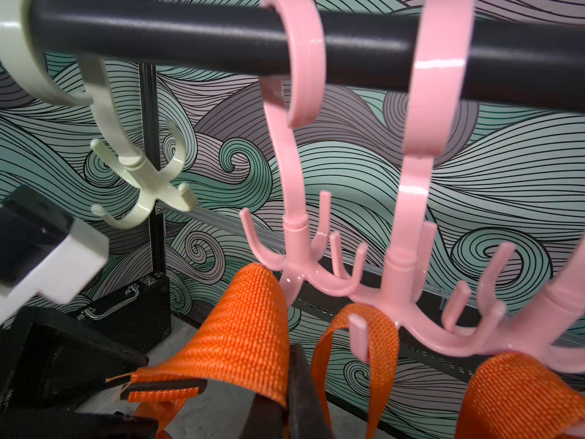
Q: Which is at a greater distance from the camera, the surface at x=336, y=389 or the surface at x=425, y=126?
[a] the surface at x=425, y=126
[b] the surface at x=336, y=389
A: [b]
Q: Which is at a greater distance from the camera, the surface at x=111, y=350 or the surface at x=85, y=203?
[a] the surface at x=111, y=350
[b] the surface at x=85, y=203
A: [b]
Q: Which is at a greater distance from the camera, the surface at x=390, y=75 or the surface at x=444, y=390?
[a] the surface at x=444, y=390
[b] the surface at x=390, y=75
A: [a]
